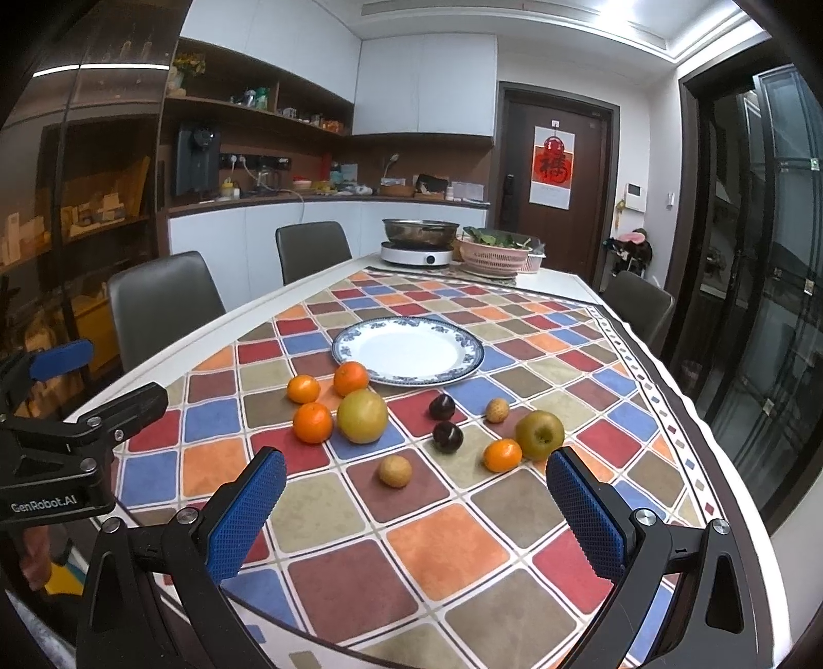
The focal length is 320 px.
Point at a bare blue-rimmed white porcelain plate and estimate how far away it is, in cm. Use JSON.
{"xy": [408, 351], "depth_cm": 46.4}
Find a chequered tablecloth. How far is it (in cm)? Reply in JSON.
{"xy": [447, 545], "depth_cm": 19.9}
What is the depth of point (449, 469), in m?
0.27
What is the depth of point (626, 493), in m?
0.23
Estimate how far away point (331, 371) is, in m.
0.41
